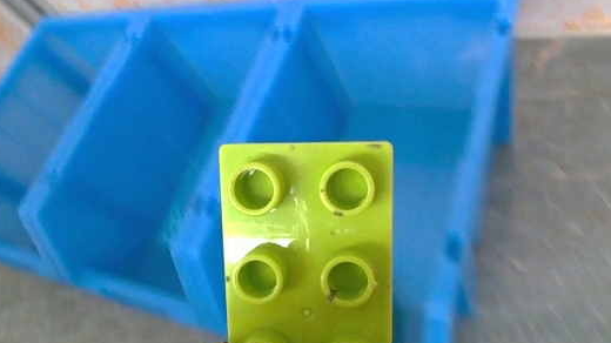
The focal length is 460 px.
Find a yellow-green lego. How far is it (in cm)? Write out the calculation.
Location: (306, 207)
Opposite edges: (227, 305), (391, 305)
Apparent size = 391 − 227 = 164 px
Actual size ≈ 3.1 cm
Distance = focal length × actual size ÷ apparent size = 460 × 3.1 ÷ 164 = 8.7 cm
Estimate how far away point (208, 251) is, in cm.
26.7
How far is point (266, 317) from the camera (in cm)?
8.7
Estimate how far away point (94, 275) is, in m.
0.360
